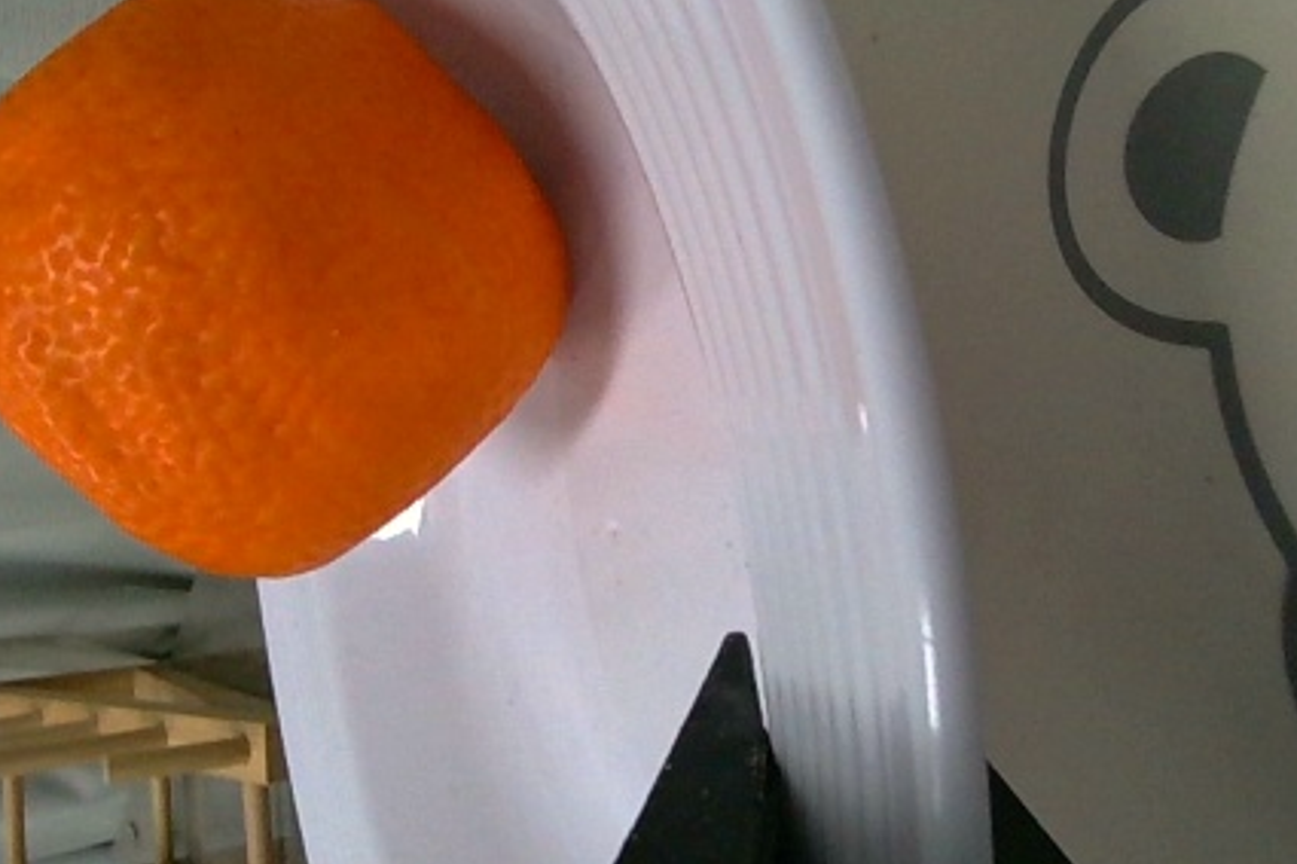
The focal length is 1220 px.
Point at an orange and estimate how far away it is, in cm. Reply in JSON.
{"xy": [248, 273], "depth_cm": 12.3}
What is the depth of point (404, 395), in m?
0.135
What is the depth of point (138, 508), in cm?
13.1
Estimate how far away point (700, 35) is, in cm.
7.4
